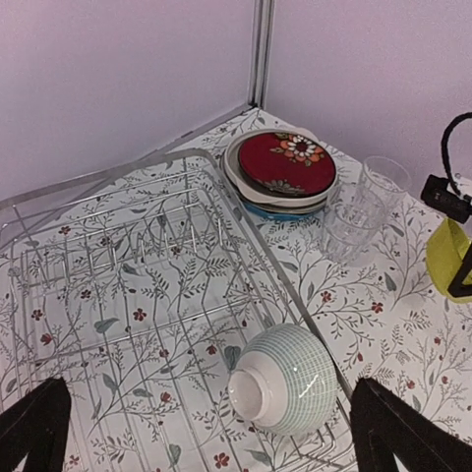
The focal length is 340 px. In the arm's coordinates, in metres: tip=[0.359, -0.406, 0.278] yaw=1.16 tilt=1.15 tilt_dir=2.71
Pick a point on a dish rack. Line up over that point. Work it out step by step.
Dish rack: pixel (130, 290)
Going straight down, the gripper lands at: (204, 450)
Gap right in the image ≈ -0.098 m
Gap up in the image ≈ 0.197 m
Image right, in the arm's axes = (cos(yaw), sin(yaw)) = (cos(1.16), sin(1.16)) = (0.399, 0.917)
Image up, in the arm's axes = (-sin(yaw), cos(yaw)) = (-0.917, 0.399)
Move = gap right · image right + gap up · image up = -0.098 · (0.399, 0.917) + 0.197 · (-0.917, 0.399) = (-0.220, -0.011) m
Goal = tip + move = (0.359, -0.406) + (-0.220, -0.011) = (0.139, -0.417) m
Distance to move = √((-0.220)² + (-0.011)²) = 0.220 m
Lined up before moving (within 0.02 m)? 0.220 ≥ 0.02, so no
